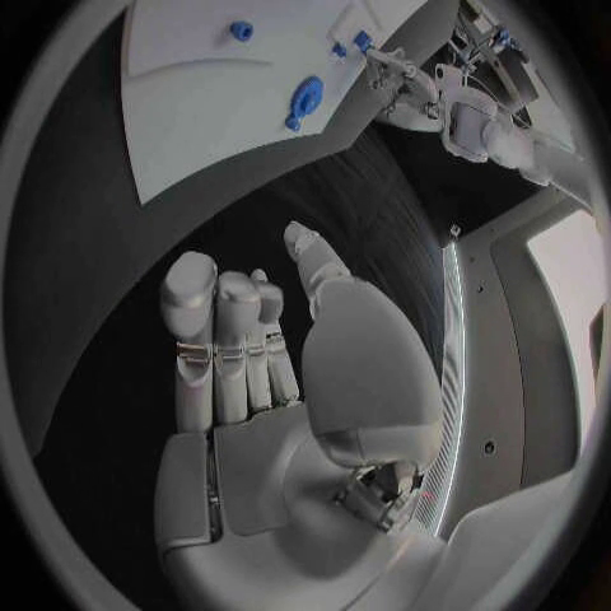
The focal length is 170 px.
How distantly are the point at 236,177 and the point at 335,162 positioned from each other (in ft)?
4.04

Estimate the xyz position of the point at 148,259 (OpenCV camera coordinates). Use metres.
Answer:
(-0.224, -0.054, 0.190)

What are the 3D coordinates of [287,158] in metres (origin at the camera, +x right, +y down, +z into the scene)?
(-0.032, -0.274, 0.344)

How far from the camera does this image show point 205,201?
0.23 meters

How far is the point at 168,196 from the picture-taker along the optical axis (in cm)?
16.1

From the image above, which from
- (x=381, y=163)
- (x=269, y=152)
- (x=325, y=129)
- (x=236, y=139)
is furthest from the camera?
(x=381, y=163)

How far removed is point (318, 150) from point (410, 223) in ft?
5.77

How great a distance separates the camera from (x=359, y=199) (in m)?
1.22

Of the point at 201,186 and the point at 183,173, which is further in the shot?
the point at 201,186

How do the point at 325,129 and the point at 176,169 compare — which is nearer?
the point at 176,169

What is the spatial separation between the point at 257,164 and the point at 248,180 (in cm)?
3.0

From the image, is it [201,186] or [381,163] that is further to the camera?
[381,163]

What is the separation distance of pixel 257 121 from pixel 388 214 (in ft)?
5.24

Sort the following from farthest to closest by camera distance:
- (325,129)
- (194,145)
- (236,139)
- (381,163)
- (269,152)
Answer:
(381,163) → (325,129) → (269,152) → (236,139) → (194,145)

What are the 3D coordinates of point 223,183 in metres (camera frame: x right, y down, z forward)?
(-0.127, -0.160, 0.240)

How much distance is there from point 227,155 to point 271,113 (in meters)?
0.08

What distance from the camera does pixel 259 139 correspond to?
0.21m

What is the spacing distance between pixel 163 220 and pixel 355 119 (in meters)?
0.59

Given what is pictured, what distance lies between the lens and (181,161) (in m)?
0.13

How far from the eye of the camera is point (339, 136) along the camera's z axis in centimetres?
45.3

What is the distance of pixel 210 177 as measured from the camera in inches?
8.05

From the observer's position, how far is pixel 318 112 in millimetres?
254

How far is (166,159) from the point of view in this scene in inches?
4.50
